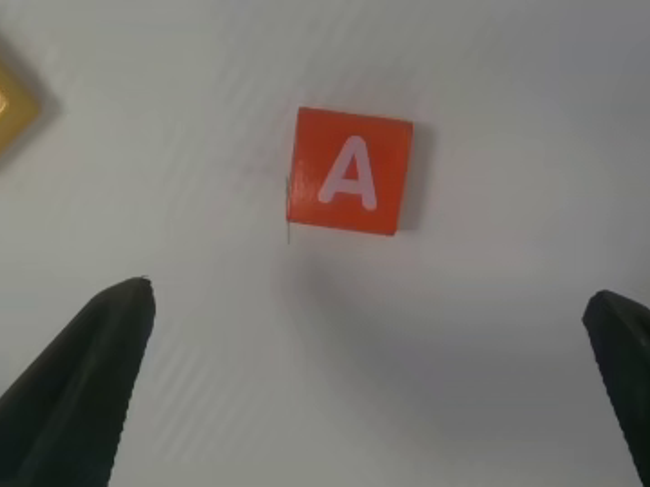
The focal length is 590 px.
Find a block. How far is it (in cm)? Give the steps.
Position in the image: (352, 172)
Endpoints: (291, 164), (404, 178)
Apparent size = √((404 − 291)² + (178 − 164)²) = 114 px
True size ≈ 3.0 cm
Depth = focal length × true size ÷ apparent size = 590 × 3.0 ÷ 114 = 15.5 cm
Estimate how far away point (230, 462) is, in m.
0.194
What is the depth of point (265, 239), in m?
0.174
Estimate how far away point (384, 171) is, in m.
0.152
